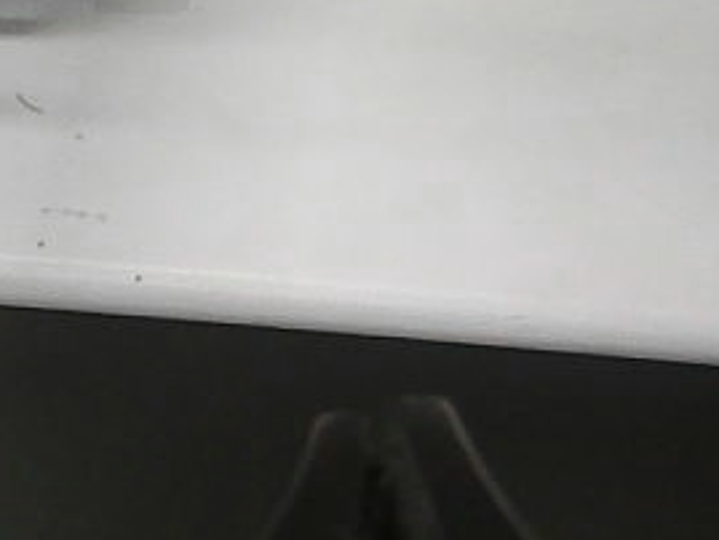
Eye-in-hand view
The depth of pixel (650, 485) exceeds that of pixel (290, 38) by 633 mm.
Looking through the camera, pixel (129, 351) is about 966 mm away.
The estimated depth of pixel (356, 140) from the camera is 412 mm.
The camera's distance to pixel (394, 335) comes out to 396 mm.
The depth at pixel (370, 201) is 404 mm.
The range from the camera to pixel (30, 370) is 999 mm.
